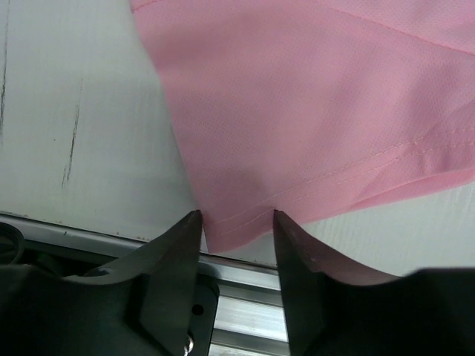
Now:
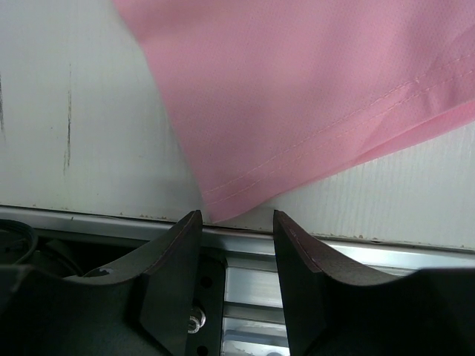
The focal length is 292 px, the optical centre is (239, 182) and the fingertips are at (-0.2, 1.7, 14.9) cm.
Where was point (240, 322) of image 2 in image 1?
[224, 349]
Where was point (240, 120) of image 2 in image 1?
[249, 155]
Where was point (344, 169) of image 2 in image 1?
[340, 213]
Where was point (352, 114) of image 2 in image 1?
[353, 164]
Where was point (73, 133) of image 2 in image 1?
[76, 147]
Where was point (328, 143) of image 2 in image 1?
[328, 188]
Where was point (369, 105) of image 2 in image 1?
[370, 158]
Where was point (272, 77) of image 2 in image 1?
[282, 118]
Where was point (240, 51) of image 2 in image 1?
[255, 90]
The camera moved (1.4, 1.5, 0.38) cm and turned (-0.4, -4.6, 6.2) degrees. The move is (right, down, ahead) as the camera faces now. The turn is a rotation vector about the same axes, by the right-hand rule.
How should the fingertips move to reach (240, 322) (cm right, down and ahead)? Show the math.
Match in image 1: (224, 349)
Lens distortion: small
Corrected for the turn = (224, 349) rotated by (0.4, 4.6, -6.2) degrees = (265, 346)
Disparity in x = 265 - 240 = 25 px
Pixels from centre = 265 - 239 = 26 px
Depth = (focal length * move right - pixels from centre * move ahead) / disparity = (292 * 1.4 - 26 * 0.38) / 25 = (408.8 - 9.88) / 25 = 398.92 / 25 = 16.0 cm
Right of the camera = (x - centre x) * depth / focal length = (240 - 239) * 16.0 / 292 = 0.1 cm
Down from the camera = (y - centre y) * depth / focal length = (322 - 182) * 16.0 / 292 = 7.7 cm
From the fingertips = (right, down, depth) - fingertips = (0.1, 7.7, 16.0) - (-0.2, 1.7, 14.9) = (0.3, 6.0, 1.1) cm
If I closed now, would that point be between the fingertips? no
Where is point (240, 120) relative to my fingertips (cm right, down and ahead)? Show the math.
Match in image 1: (249, 155)
Lens distortion: small
Corrected for the turn = (249, 155) rotated by (0.4, 4.6, -6.2) degrees = (269, 151)
Disparity in y = 151 - 120 = 31 px
Pixels from centre = 151 - 182 = -31 px
Depth = (focal length * move down - pixels from centre * move ahead) / disparity = (292 * 1.5 - (-31) * 0.38) / 31 = (438 - (-11.78)) / 31 = 449.78 / 31 = 14.5 cm
Right of the camera = (x - centre x) * depth / focal length = (240 - 239) * 14.5 / 292 = 0.0 cm
Down from the camera = (y - centre y) * depth / focal length = (120 - 182) * 14.5 / 292 = -3.1 cm
From the fingertips = (right, down, depth) - fingertips = (0.0, -3.1, 14.5) - (-0.2, 1.7, 14.9) = (0.2, -4.8, -0.4) cm
If I closed now, would that point be between the fingertips? no
